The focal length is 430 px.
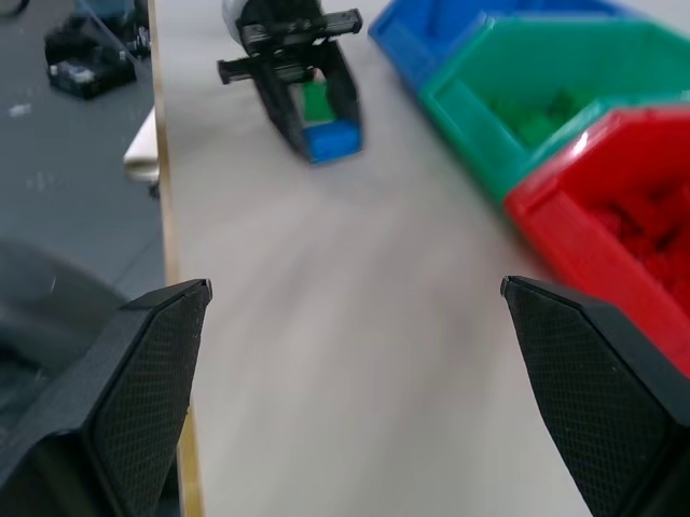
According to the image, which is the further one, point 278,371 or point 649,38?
point 649,38

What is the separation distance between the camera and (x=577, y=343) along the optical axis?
74 millimetres

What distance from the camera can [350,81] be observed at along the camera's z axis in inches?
11.41

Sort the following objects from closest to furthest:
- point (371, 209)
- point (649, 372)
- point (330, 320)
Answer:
1. point (649, 372)
2. point (330, 320)
3. point (371, 209)

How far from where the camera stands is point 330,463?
15.7 cm

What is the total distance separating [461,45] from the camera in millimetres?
282

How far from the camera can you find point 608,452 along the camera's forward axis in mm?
66

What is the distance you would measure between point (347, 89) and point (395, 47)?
0.280 ft

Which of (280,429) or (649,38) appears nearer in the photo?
(280,429)

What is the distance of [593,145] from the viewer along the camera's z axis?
0.661ft

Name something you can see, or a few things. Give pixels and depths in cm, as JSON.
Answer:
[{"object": "green block", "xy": [316, 101], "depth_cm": 30.7}]

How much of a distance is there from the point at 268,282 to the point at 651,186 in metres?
0.214

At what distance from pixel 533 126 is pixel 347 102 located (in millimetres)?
120

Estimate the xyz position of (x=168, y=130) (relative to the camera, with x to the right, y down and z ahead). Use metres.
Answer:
(-0.118, -0.087, 0.295)

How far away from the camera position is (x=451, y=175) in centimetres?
28.3

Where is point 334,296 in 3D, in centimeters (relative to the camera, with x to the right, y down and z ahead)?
(-0.2, 2.0, 21.0)

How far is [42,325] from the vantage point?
1.165 feet

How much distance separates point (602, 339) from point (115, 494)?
7.7 cm
